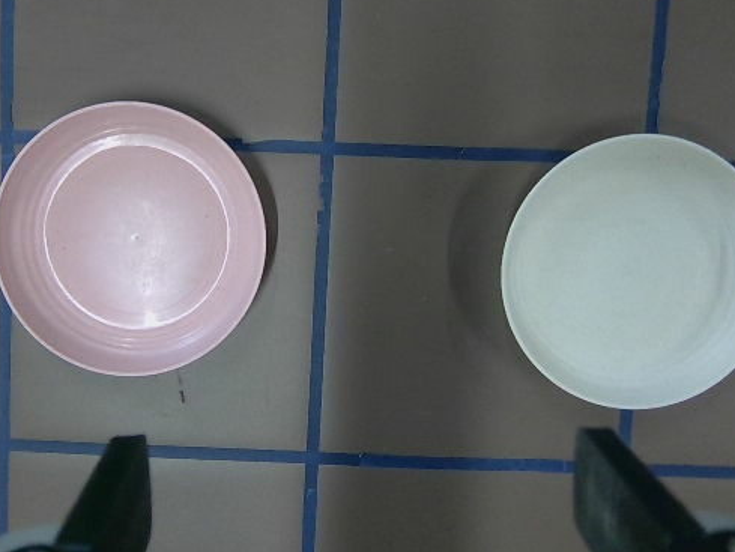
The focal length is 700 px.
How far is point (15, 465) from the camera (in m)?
0.545
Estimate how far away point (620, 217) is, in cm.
52.2
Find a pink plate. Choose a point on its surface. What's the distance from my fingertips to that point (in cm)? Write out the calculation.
Where the fingertips would meet: pixel (357, 446), depth ≈ 16.0 cm
Pink plate: pixel (130, 224), depth ≈ 52.9 cm
Ahead = object depth - fingertip depth = 52.9 - 16.0 = 36.9 cm
Right of the fingertips ≈ -14.4 cm
Down from the fingertips ≈ -3.6 cm
Straight-line distance = √(ahead² + right² + down²) = √(36.9² + (-14.4)² + (-3.6)²) = 39.8 cm
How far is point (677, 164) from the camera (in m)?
0.508
